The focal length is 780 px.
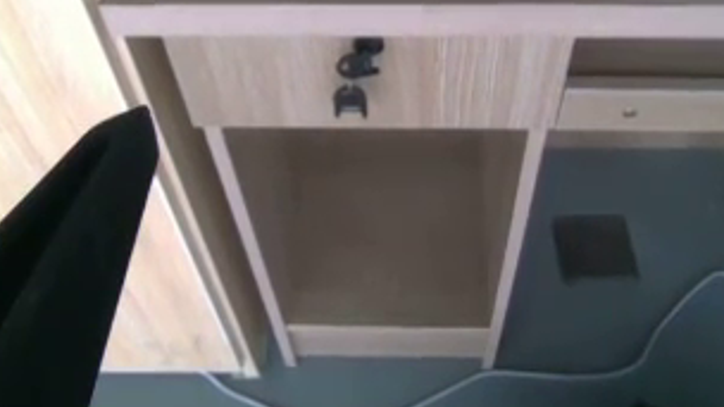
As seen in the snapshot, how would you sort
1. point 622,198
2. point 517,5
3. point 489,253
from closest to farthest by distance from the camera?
point 517,5, point 489,253, point 622,198

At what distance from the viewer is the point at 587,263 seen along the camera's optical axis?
1.137m

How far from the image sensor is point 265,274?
0.861 m

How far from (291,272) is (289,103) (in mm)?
451

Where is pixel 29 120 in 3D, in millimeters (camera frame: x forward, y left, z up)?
(595, 253, 63)

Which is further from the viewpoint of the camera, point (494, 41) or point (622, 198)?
point (622, 198)

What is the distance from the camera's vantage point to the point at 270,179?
86.8 cm

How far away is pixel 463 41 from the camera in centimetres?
53.8

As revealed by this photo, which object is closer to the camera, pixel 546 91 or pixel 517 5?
pixel 517 5

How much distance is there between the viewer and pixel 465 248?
1039 mm

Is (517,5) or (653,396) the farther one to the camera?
(653,396)

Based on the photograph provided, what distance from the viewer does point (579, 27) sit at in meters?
0.506

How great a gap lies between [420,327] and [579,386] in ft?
0.819

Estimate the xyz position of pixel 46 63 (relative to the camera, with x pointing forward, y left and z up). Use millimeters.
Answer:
(543, 220, 98)

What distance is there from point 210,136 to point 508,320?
1.988 ft

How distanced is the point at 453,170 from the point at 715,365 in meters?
0.444

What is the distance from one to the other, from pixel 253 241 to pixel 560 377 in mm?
502

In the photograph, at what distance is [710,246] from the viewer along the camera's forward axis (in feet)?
3.795

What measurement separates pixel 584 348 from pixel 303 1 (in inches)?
29.70

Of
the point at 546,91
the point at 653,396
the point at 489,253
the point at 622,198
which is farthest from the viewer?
the point at 622,198

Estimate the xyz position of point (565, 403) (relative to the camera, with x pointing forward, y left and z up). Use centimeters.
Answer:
(104.6, -26.8, -26.6)

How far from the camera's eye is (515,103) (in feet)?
1.949

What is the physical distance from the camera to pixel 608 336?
3.577 feet
